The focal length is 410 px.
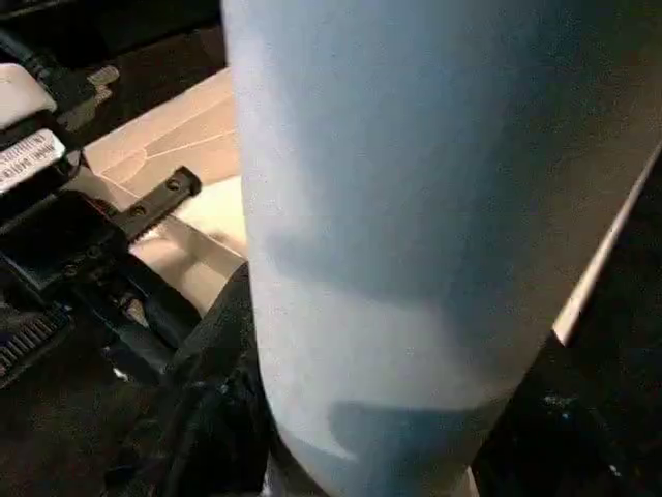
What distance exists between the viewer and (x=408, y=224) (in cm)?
4.3

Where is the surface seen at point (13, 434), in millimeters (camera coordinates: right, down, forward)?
(-146, 85, 186)

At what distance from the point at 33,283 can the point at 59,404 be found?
6.5 centimetres

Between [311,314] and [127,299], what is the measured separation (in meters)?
0.169

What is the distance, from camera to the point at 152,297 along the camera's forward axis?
19.0 centimetres

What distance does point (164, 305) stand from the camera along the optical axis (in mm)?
190

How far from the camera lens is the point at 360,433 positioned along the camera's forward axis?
64mm

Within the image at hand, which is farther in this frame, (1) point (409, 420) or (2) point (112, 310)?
(2) point (112, 310)

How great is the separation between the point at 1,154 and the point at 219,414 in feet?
0.445

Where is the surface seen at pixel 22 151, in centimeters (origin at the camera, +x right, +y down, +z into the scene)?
(-10.9, -3.4, 14.2)

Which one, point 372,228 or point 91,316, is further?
point 91,316

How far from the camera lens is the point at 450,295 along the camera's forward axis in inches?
1.89

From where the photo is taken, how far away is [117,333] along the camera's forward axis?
0.180m

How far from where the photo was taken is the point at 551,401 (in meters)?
0.065

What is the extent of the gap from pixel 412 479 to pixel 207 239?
24.2 cm

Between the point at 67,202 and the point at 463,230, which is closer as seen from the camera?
the point at 463,230

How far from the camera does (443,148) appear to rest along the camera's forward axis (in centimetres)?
3.9
